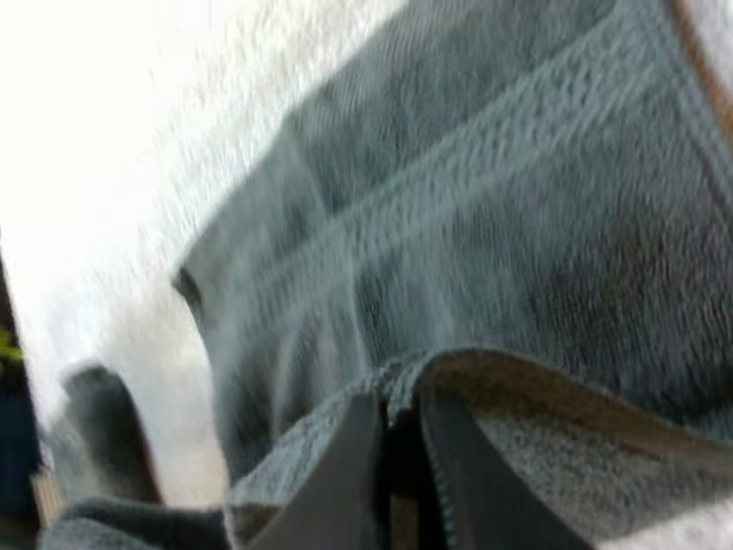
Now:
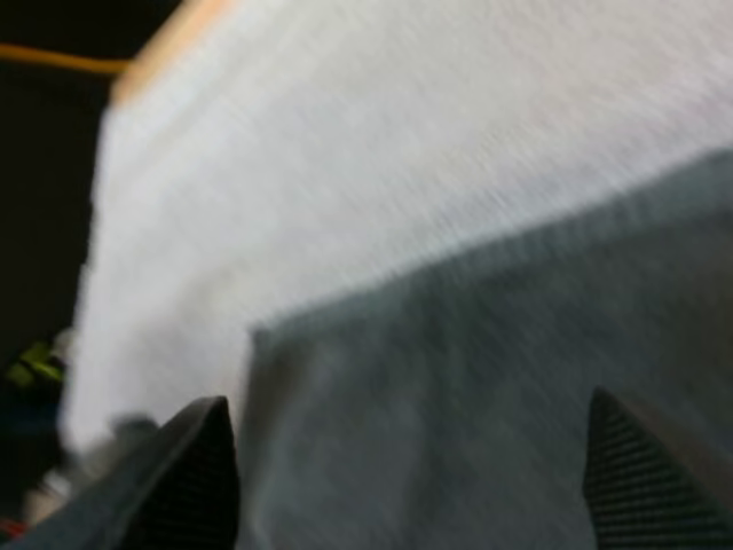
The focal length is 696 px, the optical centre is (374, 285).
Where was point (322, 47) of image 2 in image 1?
out of view
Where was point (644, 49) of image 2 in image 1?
out of view
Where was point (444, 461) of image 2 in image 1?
[361, 326]
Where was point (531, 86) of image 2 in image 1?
out of view
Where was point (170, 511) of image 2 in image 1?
on the gripper
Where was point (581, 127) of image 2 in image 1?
out of view
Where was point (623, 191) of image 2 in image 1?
out of view
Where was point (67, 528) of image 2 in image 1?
on the gripper
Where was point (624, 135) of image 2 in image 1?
out of view
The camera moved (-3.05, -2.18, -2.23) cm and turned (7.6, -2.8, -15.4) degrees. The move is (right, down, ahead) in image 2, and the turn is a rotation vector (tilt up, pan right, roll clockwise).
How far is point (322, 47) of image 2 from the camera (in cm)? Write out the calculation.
Same point in image 1: out of view, so can't triangulate
Estimated depth ≈ 42.9 cm
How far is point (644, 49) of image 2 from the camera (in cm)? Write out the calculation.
Same point in image 1: out of view, so can't triangulate
Estimated depth ≈ 24.9 cm
